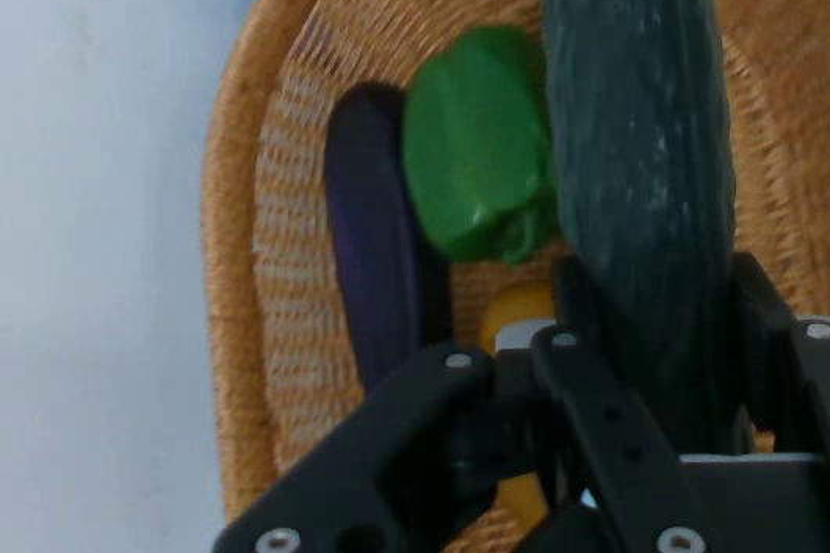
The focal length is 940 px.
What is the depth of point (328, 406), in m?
0.380
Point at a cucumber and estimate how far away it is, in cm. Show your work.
Location: (631, 36)
Endpoints: (553, 146), (729, 126)
Apparent size = sqrt((729 - 553)^2 + (146 - 126)^2) = 177 px
True size ≈ 3.3 cm
Distance = focal length * true size / apparent size = 940 * 3.3 / 177 = 17.5 cm
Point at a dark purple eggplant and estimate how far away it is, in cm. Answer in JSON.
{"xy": [392, 273], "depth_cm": 35.6}
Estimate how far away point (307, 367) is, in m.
0.379
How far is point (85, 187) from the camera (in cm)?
47.2
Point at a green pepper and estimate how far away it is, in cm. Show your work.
Location: (478, 159)
Endpoints: (468, 32), (485, 257)
Apparent size = sqrt((485 - 468)^2 + (257 - 32)^2) = 226 px
True size ≈ 8.0 cm
Distance = focal length * true size / apparent size = 940 * 8.0 / 226 = 33.3 cm
